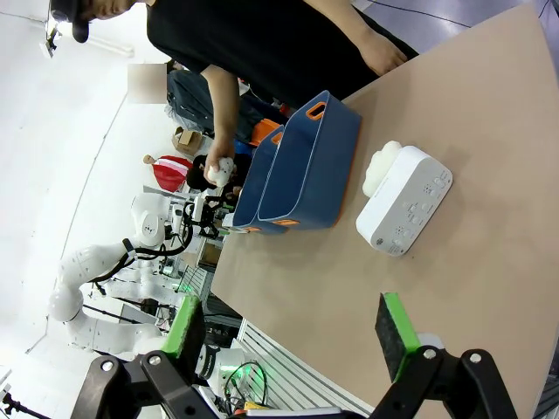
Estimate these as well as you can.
Say whether the surface at 411,201 is located less than 80 cm from the camera that shot this. Reply YES or NO.
YES
Which is closest to the camera between the surface at 470,89 and the surface at 285,195?
the surface at 470,89
Can you see whether the surface at 507,290 or the surface at 258,133 is farther from the camera?
the surface at 258,133
